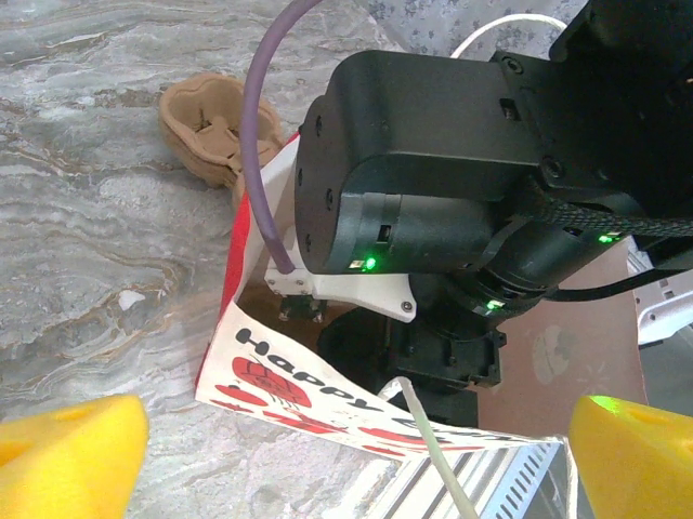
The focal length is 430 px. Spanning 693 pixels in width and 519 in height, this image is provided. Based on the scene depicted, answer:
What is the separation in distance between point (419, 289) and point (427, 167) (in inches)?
4.52

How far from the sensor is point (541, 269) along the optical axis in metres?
0.162

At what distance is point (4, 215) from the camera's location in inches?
14.81

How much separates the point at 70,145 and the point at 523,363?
467mm

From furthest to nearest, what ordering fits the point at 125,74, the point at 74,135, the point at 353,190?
1. the point at 125,74
2. the point at 74,135
3. the point at 353,190

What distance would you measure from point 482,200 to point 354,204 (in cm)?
4.0

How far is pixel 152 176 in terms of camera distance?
0.446 meters

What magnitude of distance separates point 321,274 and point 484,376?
4.93 inches

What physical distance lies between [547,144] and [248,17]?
24.44 inches

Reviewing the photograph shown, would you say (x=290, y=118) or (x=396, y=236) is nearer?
(x=396, y=236)

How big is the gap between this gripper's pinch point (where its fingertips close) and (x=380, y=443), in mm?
261

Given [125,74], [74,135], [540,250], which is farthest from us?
[125,74]

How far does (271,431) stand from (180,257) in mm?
189

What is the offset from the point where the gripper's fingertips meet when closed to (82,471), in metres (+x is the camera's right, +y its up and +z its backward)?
(-0.048, -0.002, 0.019)

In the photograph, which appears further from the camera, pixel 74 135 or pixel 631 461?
pixel 74 135

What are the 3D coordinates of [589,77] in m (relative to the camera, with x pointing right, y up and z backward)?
(0.077, 0.059, -0.135)

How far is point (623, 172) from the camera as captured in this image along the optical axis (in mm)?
119

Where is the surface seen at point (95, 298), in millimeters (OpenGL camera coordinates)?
(-228, -35, -376)

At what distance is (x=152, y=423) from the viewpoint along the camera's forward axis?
1.153ft

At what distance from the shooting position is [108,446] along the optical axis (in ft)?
0.265

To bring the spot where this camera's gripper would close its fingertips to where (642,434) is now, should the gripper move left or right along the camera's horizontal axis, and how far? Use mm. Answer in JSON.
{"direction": "right", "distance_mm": 48}

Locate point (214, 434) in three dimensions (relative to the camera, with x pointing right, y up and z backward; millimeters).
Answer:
(-118, -151, -365)

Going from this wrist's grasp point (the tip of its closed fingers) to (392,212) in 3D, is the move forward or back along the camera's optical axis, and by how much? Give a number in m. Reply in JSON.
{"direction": "forward", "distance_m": 0.027}

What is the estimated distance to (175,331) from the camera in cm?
38.9

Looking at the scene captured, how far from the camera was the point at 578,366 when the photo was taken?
0.868ft

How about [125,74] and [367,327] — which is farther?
[125,74]

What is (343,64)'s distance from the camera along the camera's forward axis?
0.113m
